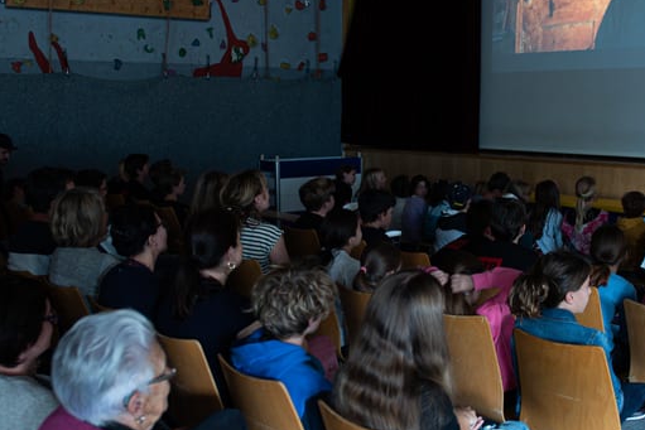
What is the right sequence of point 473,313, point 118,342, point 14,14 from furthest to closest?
point 14,14
point 473,313
point 118,342

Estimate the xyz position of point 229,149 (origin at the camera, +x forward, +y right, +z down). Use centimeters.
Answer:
(1044, -115, -81)

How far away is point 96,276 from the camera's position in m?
4.04

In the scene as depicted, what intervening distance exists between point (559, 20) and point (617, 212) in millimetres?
2445

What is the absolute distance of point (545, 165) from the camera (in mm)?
9086

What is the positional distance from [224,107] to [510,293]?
752cm

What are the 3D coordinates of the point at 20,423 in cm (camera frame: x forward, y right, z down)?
(221, -79, 55)

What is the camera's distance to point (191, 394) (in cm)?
285

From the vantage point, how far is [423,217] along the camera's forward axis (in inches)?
273

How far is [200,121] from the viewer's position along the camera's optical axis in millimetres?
10119

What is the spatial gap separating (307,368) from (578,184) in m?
5.15

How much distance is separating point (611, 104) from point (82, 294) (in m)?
6.47

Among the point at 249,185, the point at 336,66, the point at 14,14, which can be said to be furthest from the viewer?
the point at 336,66

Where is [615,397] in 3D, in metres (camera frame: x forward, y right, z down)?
(2.69, 0.98, 0.61)

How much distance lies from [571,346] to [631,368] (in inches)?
35.7

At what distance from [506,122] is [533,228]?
14.4 ft

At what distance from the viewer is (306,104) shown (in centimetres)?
1106

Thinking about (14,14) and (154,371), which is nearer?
(154,371)

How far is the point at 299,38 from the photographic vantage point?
10.9 meters

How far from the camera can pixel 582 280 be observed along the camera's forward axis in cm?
301

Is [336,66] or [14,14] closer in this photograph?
[14,14]

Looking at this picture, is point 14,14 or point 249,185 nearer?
point 249,185

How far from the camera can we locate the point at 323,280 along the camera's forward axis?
2.62 metres
